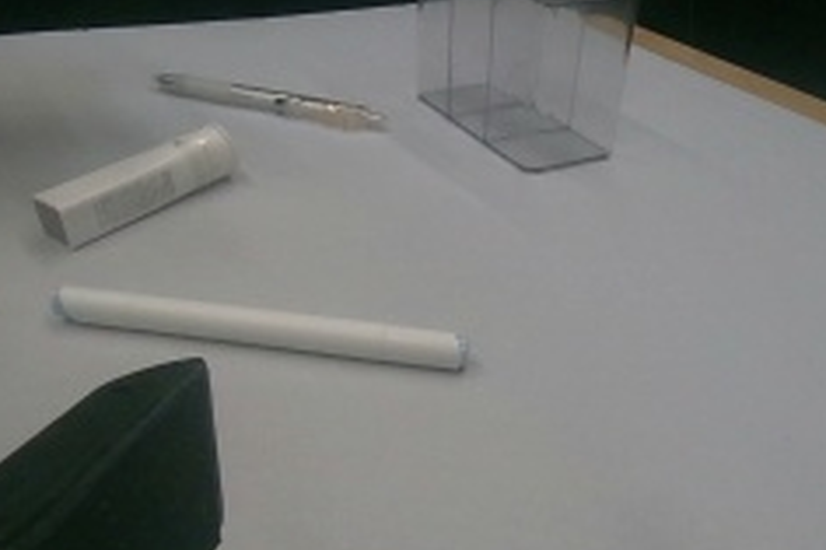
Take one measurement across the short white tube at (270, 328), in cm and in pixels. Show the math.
Real size ≈ 14.4 cm
Edge pixels: (56, 301), (466, 353)
Size in the image = √((466 − 56)² + (353 − 301)²) = 413 px
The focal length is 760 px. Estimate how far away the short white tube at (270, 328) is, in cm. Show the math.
Depth = focal length × real size ÷ size in the image = 760 × 14.4 ÷ 413 = 26.5 cm
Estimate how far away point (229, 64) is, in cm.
49.7
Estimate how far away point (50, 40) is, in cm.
50.8
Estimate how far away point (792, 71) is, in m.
1.511
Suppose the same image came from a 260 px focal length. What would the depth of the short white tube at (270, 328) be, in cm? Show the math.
Depth = focal length × real size ÷ size in the image = 260 × 14.4 ÷ 413 = 9.1 cm
